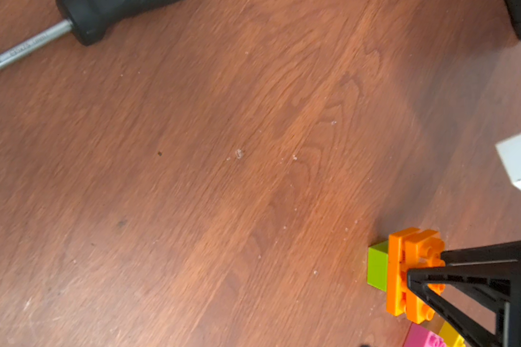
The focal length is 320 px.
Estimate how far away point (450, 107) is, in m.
0.32
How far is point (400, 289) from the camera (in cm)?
26.9
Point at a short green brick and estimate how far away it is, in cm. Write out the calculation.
Pixel: (379, 250)
Opposite edges: (376, 287), (378, 243)
Apparent span = √((378 − 376)² + (287 − 243)²) = 44 px
True span ≈ 3.6 cm
Depth = focal length × true span ÷ apparent span = 320 × 3.6 ÷ 44 = 26.2 cm
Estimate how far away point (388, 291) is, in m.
0.27
